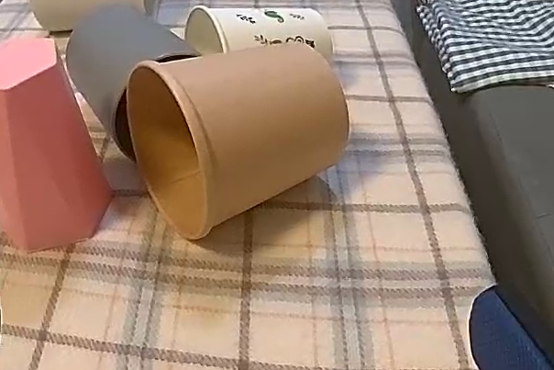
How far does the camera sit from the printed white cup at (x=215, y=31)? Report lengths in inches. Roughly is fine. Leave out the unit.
13
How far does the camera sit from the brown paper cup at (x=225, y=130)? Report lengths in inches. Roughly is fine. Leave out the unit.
10
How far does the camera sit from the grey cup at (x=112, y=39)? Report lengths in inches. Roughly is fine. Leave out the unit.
13
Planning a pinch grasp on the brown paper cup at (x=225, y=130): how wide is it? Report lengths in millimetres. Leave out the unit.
73
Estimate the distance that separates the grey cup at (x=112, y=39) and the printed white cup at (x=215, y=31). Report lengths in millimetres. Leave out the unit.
62
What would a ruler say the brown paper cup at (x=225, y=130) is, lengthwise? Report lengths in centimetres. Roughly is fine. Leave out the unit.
12
